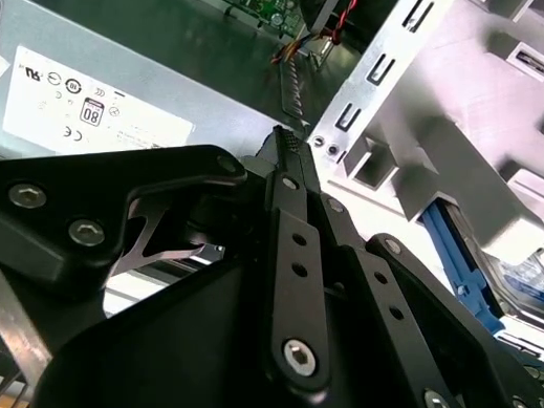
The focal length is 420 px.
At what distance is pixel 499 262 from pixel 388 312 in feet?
0.838

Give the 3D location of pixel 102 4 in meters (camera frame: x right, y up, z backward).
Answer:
(-0.079, 0.093, -0.184)

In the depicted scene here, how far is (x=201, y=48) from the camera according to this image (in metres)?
0.203

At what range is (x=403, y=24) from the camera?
14.2 cm

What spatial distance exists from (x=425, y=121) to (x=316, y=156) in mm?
205

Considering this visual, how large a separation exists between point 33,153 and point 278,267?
16.0 cm

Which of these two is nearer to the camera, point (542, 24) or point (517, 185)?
point (542, 24)

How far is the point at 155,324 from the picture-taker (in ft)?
0.220

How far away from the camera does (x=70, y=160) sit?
8.6cm

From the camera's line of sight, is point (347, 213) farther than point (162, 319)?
Yes

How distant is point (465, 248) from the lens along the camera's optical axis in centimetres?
29.6

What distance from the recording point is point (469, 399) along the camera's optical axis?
0.087 metres

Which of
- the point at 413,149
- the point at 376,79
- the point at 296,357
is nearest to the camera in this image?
the point at 296,357

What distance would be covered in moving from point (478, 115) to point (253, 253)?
0.310 meters

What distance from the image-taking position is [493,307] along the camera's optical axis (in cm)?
25.8

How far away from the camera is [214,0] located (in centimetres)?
28.3

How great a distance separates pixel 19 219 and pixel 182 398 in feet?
0.134

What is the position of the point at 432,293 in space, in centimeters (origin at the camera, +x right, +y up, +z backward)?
(3.9, -2.2, -10.4)

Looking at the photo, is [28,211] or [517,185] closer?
[28,211]

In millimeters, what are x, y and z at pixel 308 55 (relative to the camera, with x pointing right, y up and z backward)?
(26, 107, -293)

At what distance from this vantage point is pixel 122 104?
0.174m

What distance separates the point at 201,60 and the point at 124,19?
40mm

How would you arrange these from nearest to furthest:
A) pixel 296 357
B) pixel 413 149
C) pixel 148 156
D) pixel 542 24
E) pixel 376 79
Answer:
pixel 296 357 < pixel 148 156 < pixel 376 79 < pixel 542 24 < pixel 413 149
